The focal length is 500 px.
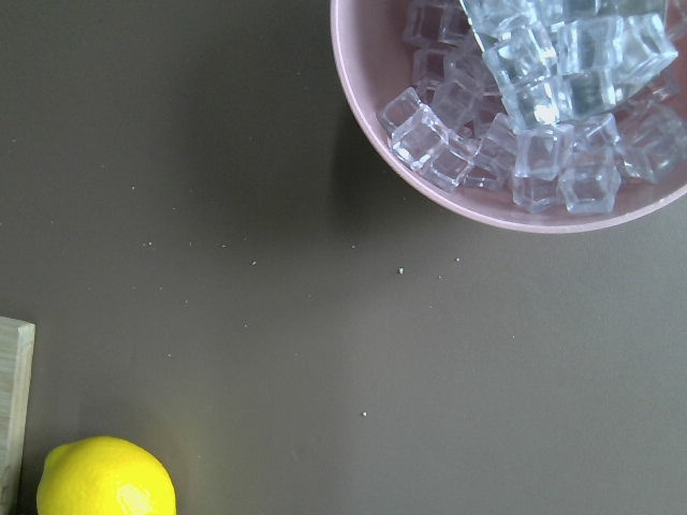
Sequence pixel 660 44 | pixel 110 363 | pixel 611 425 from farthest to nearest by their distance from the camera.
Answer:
pixel 110 363, pixel 611 425, pixel 660 44

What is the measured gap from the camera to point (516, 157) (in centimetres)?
25.2

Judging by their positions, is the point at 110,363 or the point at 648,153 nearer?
the point at 648,153

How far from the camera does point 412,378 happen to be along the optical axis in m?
0.337

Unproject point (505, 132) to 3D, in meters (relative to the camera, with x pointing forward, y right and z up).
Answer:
(0.257, 0.083, 0.064)

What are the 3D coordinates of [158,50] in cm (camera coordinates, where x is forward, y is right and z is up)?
(33.6, -12.7, 13.9)

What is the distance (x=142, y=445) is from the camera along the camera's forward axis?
1.165 feet

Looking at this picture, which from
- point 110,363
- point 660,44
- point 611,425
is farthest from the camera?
point 110,363

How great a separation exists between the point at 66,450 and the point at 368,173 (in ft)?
0.864

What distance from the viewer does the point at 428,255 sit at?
331 millimetres

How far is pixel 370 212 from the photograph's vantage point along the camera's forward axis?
1.089 ft

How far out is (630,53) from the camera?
223mm

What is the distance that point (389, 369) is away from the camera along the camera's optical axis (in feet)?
1.108

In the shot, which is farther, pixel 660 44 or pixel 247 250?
pixel 247 250

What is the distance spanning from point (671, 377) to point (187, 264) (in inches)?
13.04

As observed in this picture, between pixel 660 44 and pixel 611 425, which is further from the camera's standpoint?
pixel 611 425

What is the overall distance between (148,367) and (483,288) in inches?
9.40

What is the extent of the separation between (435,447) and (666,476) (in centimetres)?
15.2

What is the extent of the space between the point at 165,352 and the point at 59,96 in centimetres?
19.3

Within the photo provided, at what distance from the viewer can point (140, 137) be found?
13.43 inches

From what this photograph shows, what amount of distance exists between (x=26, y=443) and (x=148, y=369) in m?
0.111

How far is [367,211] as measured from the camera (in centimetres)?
33.2

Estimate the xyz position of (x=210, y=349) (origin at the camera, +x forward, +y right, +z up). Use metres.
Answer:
(0.347, -0.094, -0.065)
